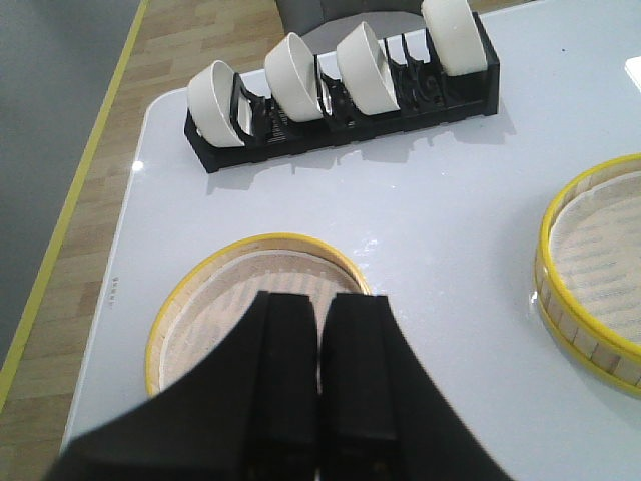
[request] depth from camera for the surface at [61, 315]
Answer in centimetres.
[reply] ~164.7 cm
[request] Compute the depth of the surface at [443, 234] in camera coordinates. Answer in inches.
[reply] ~21.4 in
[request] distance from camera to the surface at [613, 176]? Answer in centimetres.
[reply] ~47.9 cm
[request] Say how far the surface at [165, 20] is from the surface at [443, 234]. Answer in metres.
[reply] ~2.792 m
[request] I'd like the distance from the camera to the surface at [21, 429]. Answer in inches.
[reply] ~55.7 in
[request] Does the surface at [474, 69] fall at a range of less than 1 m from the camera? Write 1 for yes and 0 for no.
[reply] 1
